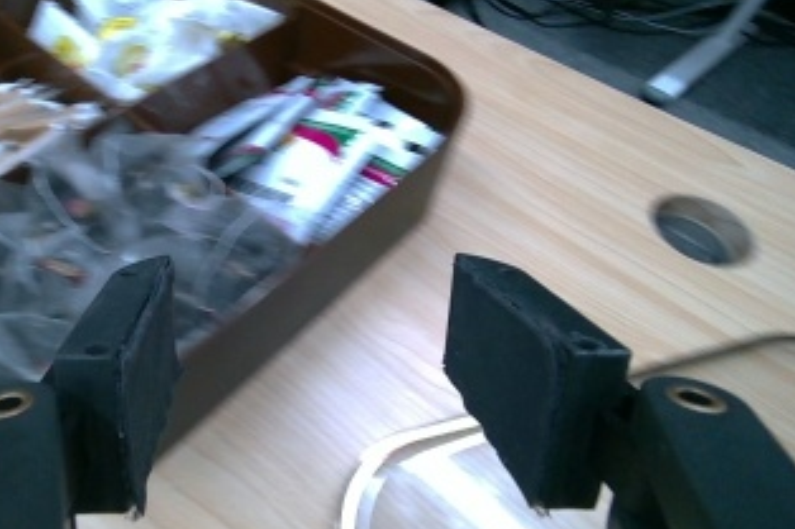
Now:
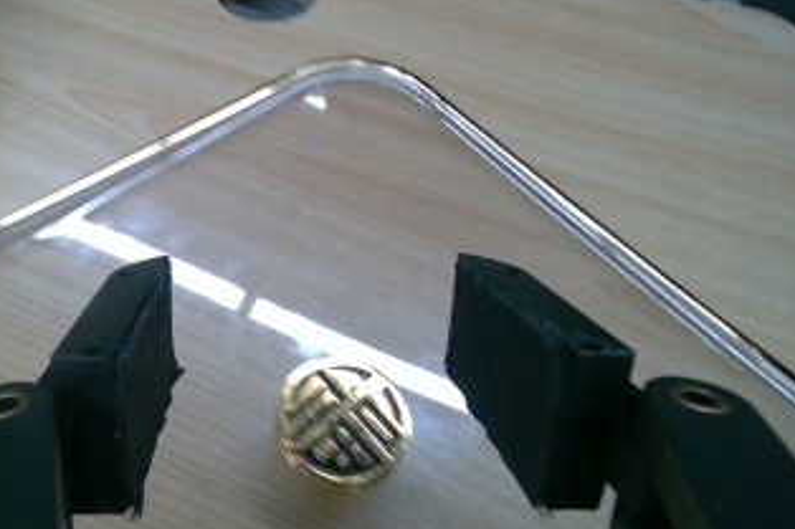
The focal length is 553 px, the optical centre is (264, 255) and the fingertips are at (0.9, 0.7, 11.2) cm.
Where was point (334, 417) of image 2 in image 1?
out of view
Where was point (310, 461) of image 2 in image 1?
out of view
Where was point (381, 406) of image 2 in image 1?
out of view
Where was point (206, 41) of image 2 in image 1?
[645, 267]
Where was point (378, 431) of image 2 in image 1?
out of view
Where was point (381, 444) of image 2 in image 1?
out of view
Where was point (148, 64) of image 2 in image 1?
[593, 277]
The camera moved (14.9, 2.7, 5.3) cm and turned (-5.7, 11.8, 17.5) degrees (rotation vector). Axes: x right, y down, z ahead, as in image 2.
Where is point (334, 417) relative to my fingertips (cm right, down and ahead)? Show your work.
In image 1: out of view, so can't triangulate
Depth by eye ~ 14.5 cm
Right of the camera = (x - centre x) * depth / focal length = (334 - 264) * 14.5 / 553 = 1.8 cm
Down from the camera = (y - centre y) * depth / focal length = (417 - 255) * 14.5 / 553 = 4.2 cm
Offset = (right, down, depth) - fingertips = (1.8, 4.2, 14.5) - (0.9, 0.7, 11.2) = (0.9, 3.5, 3.3) cm
Between the fingers? no
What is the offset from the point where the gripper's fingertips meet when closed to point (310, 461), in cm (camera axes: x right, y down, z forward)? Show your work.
In image 1: out of view, so can't triangulate
Depth by eye ~ 14.2 cm
Right of the camera = (x - centre x) * depth / focal length = (310 - 264) * 14.2 / 553 = 1.2 cm
Down from the camera = (y - centre y) * depth / focal length = (461 - 255) * 14.2 / 553 = 5.3 cm
Offset = (right, down, depth) - fingertips = (1.2, 5.3, 14.2) - (0.9, 0.7, 11.2) = (0.3, 4.6, 3.0) cm
Between the fingers? no
